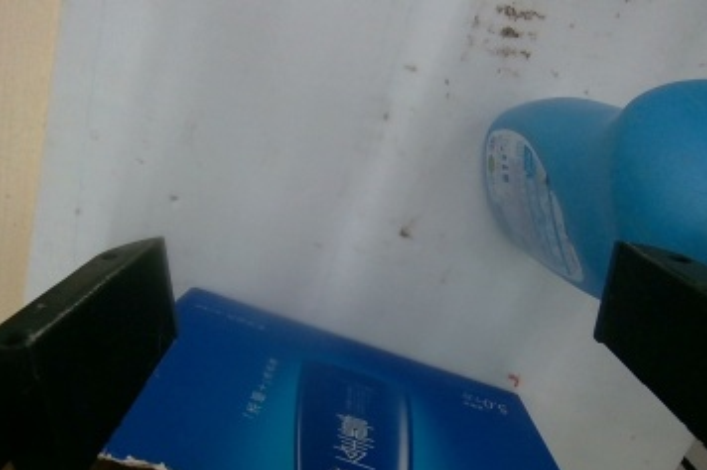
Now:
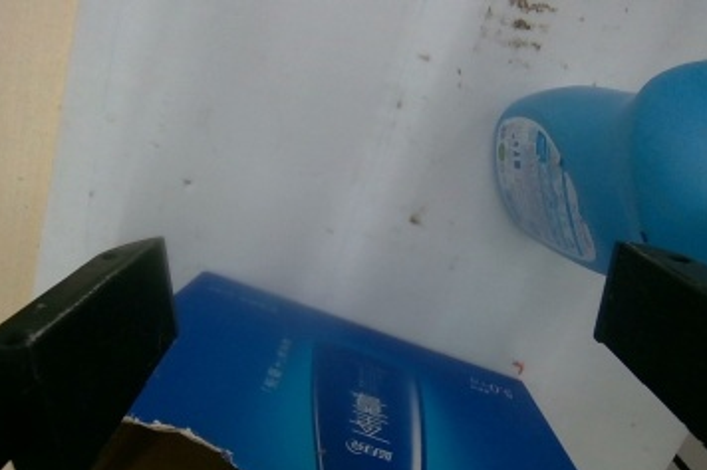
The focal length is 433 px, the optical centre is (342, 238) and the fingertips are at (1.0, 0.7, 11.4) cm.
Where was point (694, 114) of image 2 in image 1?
[677, 138]
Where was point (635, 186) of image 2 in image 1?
[620, 209]
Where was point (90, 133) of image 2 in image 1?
[75, 151]
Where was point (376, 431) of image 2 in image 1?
[361, 457]
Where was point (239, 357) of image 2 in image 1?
[222, 381]
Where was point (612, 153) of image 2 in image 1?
[596, 174]
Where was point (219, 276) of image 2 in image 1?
[208, 292]
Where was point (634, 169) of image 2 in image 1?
[618, 192]
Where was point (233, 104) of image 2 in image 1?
[219, 118]
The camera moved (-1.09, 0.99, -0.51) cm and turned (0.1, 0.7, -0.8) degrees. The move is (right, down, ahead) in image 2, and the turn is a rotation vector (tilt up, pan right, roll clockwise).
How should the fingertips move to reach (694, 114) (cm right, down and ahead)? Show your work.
In image 1: (677, 138)
Lens distortion: small
Without the rotation = (677, 138) rotated by (-0.1, -0.7, 0.8) degrees = (670, 144)
Parallax in y = 144 − 114 = 30 px
Pixels from centre = 144 − 238 = -94 px
Depth = (focal length × move down − pixels from centre × move ahead) ÷ parallax = (433 × 0.99 − (-94) × (-0.51)) ÷ 30 = (428.67 − 47.94) ÷ 30 = 380.73 ÷ 30 = 12.7 cm
Right of the camera ≈ 10.5 cm
Down from the camera ≈ -3.7 cm
Offset = (right, down, depth) − fingertips = (10.5, -3.7, 12.7) − (1.0, 0.7, 11.4) = (9.5, -4.4, 1.3) cm
Between the fingers? no
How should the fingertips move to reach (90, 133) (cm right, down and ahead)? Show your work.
In image 1: (75, 151)
Lens distortion: small
Without the rotation = (75, 151) rotated by (-0.1, -0.7, 0.8) degrees = (69, 147)
Parallax in x = 69 − 90 = -21 px
Pixels from centre = 69 − 342 = -273 px
Depth = (focal length × move right − pixels from centre × move ahead) ÷ parallax = (433 × (-1.09) − (-273) × (-0.51)) ÷ (-21) = (-471.97 − 139.23) ÷ (-21) = -611.2 ÷ (-21) = 29.1 cm
Right of the camera ≈ -17.1 cm
Down from the camera ≈ -7.1 cm
Offset = (right, down, depth) − fingertips = (-17.1, -7.1, 29.1) − (1.0, 0.7, 11.4) = (-18.1, -7.8, 17.7) cm
Between the fingers? no
